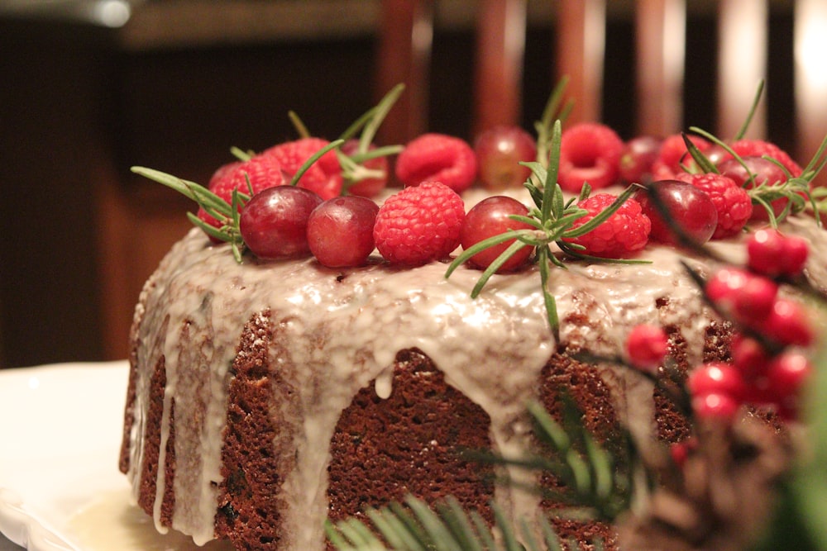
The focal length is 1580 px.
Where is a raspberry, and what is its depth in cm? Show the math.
Pixel: (419, 224)
Opposite edges: (378, 249), (461, 198)
Span in the image = sqrt((461 - 378)**2 + (249 - 198)**2) = 97 px
Actual span ~ 2.4 cm
Depth = focal length * actual span / span in the image = 1580 * 2.4 / 97 = 39.1 cm
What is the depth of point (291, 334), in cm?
38.4
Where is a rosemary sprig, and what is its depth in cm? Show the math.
Pixel: (546, 227)
Opposite edges: (475, 296), (561, 123)
Span in the image = sqrt((561 - 475)**2 + (296 - 123)**2) = 193 px
Actual span ~ 4.5 cm
Depth = focal length * actual span / span in the image = 1580 * 4.5 / 193 = 36.8 cm
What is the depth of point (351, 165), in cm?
47.6
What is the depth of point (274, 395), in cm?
38.7
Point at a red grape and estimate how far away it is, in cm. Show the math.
Pixel: (680, 211)
Opposite edges: (635, 194), (716, 225)
Span in the image = sqrt((716 - 635)**2 + (225 - 194)**2) = 87 px
Actual span ~ 2.2 cm
Depth = focal length * actual span / span in the image = 1580 * 2.2 / 87 = 40.0 cm
